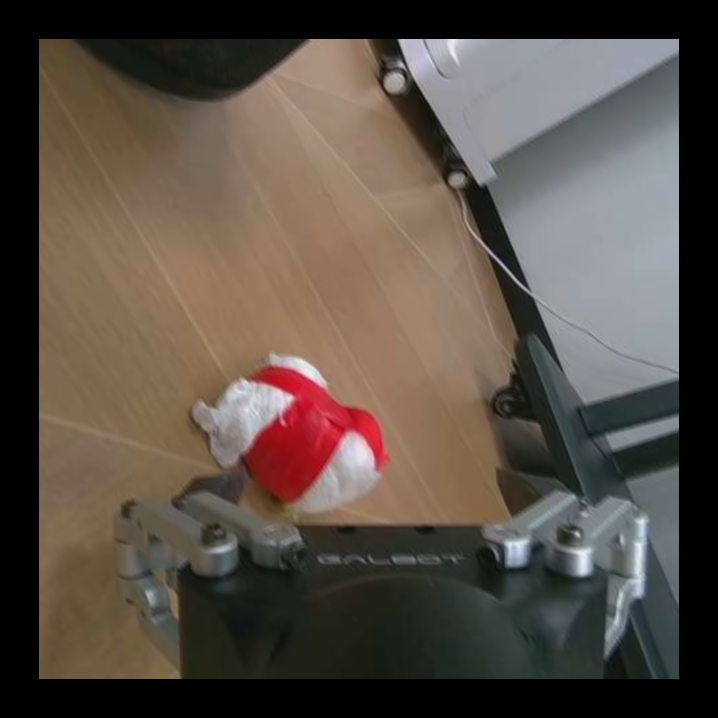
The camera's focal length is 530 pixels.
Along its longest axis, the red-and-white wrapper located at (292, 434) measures 7.7 cm.
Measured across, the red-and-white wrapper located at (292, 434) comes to 5.2 cm.
